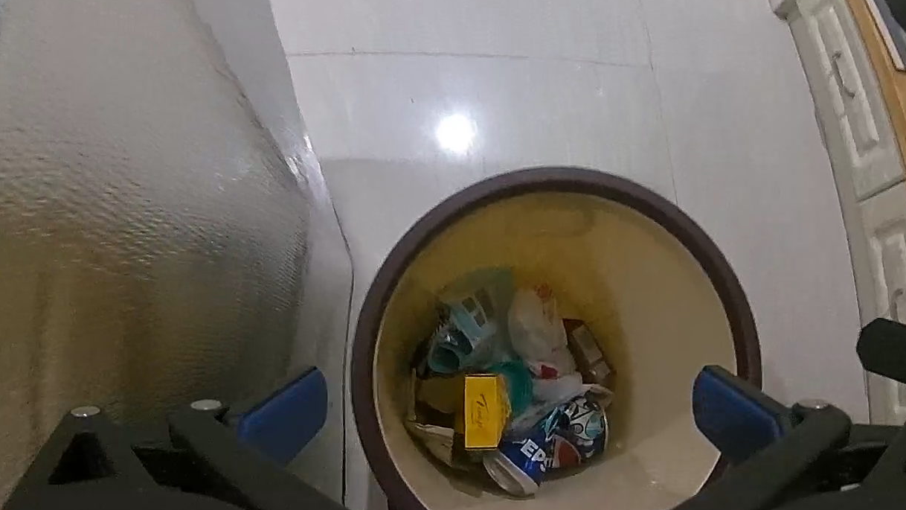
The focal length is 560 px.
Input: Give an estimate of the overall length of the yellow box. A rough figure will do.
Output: 6 cm
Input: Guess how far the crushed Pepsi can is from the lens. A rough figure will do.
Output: 45 cm
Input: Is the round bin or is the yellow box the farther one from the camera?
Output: The yellow box
